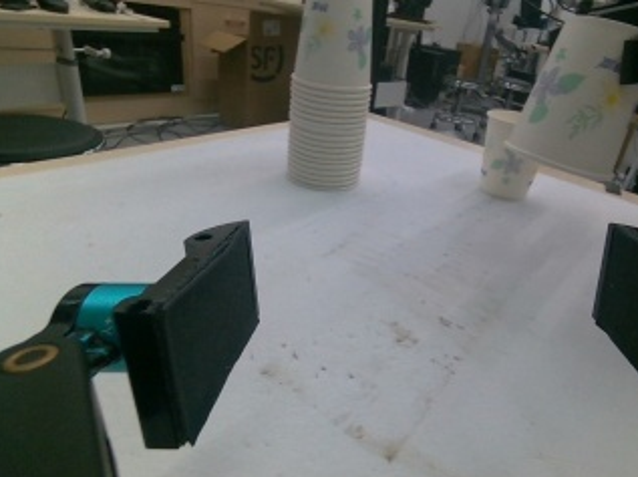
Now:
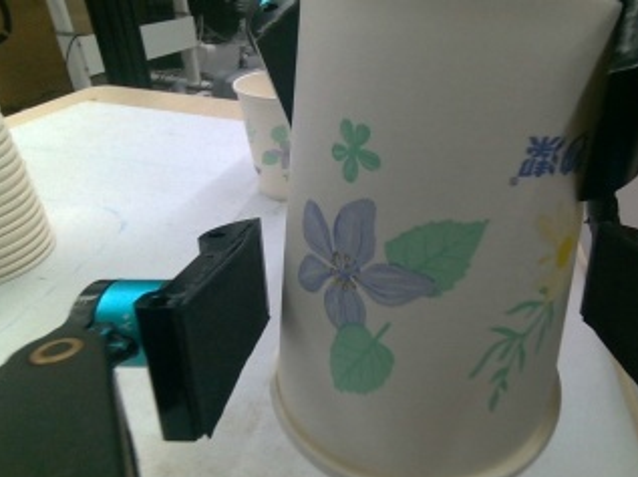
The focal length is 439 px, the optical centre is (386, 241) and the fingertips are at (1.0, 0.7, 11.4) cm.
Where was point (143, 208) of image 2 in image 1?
[406, 178]
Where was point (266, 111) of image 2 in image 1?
[503, 131]
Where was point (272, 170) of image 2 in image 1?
[495, 173]
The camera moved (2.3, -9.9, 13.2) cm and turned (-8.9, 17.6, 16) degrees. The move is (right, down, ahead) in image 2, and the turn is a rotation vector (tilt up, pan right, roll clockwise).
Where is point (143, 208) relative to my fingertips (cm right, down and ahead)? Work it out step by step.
Match in image 1: (406, 178)
Lens distortion: small
Without the rotation = (406, 178) rotated by (8.9, -17.6, -16) degrees = (238, 119)
Shift in x = 238 − 143 = 95 px
Pixels from centre = 238 − 386 = -148 px
Depth = (focal length × move right − pixels from centre × move ahead) / shift = (439 × 2.3 − (-148) × 13.2) / 95 = (1009.7 − (-1953.6)) / 95 = 2963.3 / 95 = 31.2 cm
Right of the camera = (x − centre x) × depth / focal length = (143 − 386) × 31.2 / 439 = -17.3 cm
Down from the camera = (y − centre y) × depth / focal length = (208 − 241) × 31.2 / 439 = -2.3 cm
From the fingertips = (right, down, depth) − fingertips = (-17.3, -2.3, 31.2) − (1.0, 0.7, 11.4) = (-18.3, -3.0, 19.8) cm
Between the fingers? no
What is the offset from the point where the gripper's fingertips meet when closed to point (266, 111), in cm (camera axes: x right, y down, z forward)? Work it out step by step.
Match in image 1: (503, 131)
Lens distortion: small
Without the rotation = (503, 131) rotated by (8.9, -17.6, -16) degrees = (324, 48)
Shift in y = 48 − 111 = -63 px
Pixels from centre = 48 − 241 = -193 px
Depth = (focal length × move down − pixels from centre × move ahead) / shift = (439 × (-9.9) − (-193) × 13.2) / (-63) = (-4346.1 − (-2547.6)) / (-63) = -1798.5 / (-63) = 28.5 cm
Right of the camera = (x − centre x) × depth / focal length = (266 − 386) × 28.5 / 439 = -7.8 cm
Down from the camera = (y − centre y) × depth / focal length = (111 − 241) × 28.5 / 439 = -8.4 cm
From the fingertips = (right, down, depth) − fingertips = (-7.8, -8.4, 28.5) − (1.0, 0.7, 11.4) = (-8.8, -9.1, 17.1) cm
Between the fingers? no
